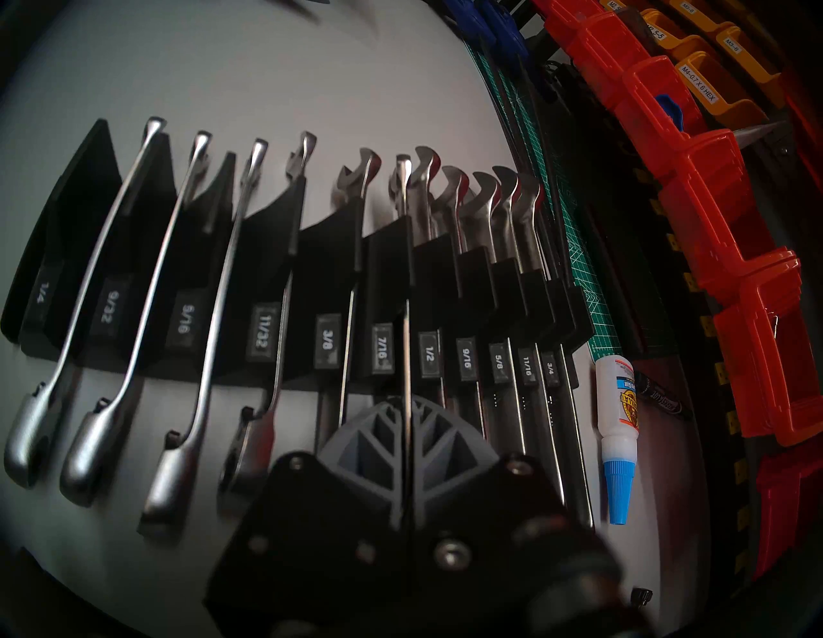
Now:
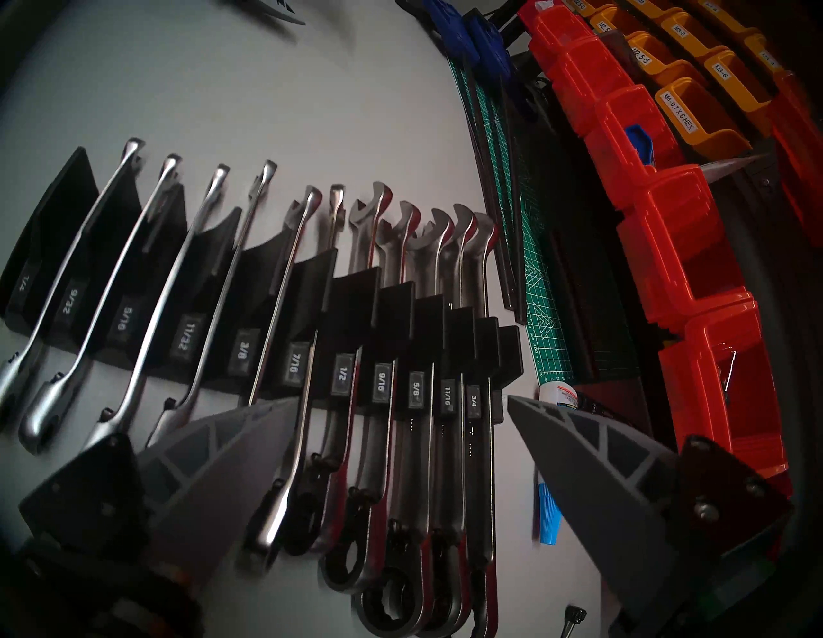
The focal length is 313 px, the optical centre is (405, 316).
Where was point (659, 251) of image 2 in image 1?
[706, 214]
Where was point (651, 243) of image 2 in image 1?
[697, 206]
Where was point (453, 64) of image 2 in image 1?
[470, 47]
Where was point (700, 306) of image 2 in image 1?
[750, 266]
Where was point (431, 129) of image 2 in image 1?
[460, 106]
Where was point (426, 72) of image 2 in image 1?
[446, 53]
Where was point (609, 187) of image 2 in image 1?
[645, 156]
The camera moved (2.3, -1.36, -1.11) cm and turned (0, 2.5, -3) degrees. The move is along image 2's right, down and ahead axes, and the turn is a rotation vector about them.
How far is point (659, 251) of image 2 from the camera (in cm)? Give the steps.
In image 1: (706, 214)
Lens distortion: too large to triangulate
Depth ≈ 19.0 cm
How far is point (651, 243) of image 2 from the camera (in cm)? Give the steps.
In image 1: (697, 206)
Lens distortion: too large to triangulate
Depth ≈ 19.5 cm
